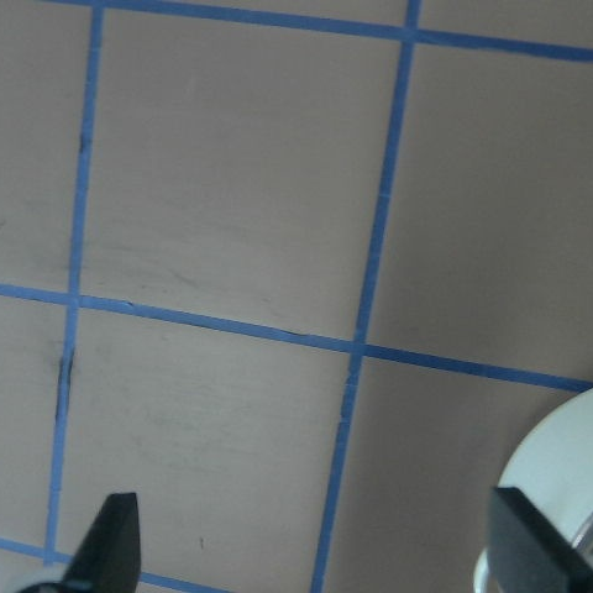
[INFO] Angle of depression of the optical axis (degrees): 81 degrees
